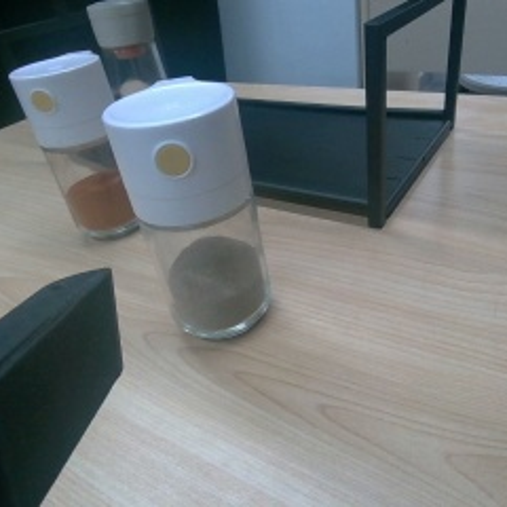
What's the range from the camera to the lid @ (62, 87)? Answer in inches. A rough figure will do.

Estimated at 13 inches.

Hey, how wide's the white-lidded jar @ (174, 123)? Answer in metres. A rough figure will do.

Around 0.06 metres, I'd say.

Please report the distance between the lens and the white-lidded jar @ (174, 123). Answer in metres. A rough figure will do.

It's roughly 0.21 metres from the lens.

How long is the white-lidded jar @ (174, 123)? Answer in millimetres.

I'd say 154 millimetres.

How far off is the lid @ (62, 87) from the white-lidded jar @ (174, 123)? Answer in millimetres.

Around 173 millimetres, point to point.

